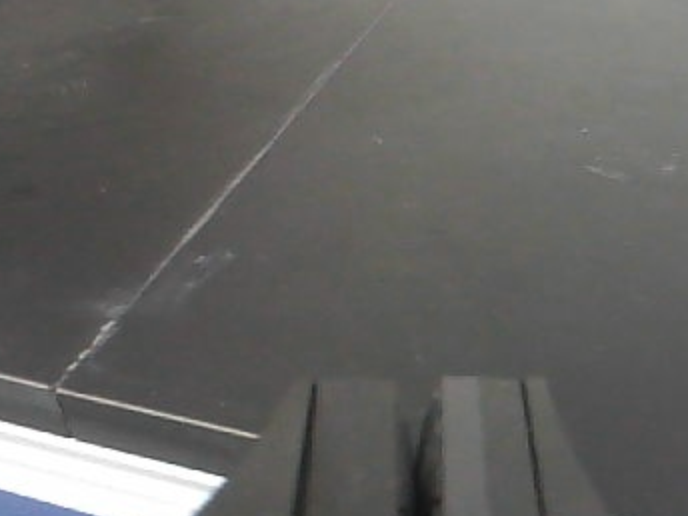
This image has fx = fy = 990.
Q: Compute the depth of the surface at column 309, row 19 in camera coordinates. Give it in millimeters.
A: approx. 558mm
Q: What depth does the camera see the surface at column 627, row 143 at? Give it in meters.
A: approx. 0.419m
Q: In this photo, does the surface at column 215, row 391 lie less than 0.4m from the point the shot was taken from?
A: yes
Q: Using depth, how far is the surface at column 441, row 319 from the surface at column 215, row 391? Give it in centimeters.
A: approx. 8.0cm
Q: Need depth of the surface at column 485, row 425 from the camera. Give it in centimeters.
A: approx. 10.2cm
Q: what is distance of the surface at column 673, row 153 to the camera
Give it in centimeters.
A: approx. 40.9cm
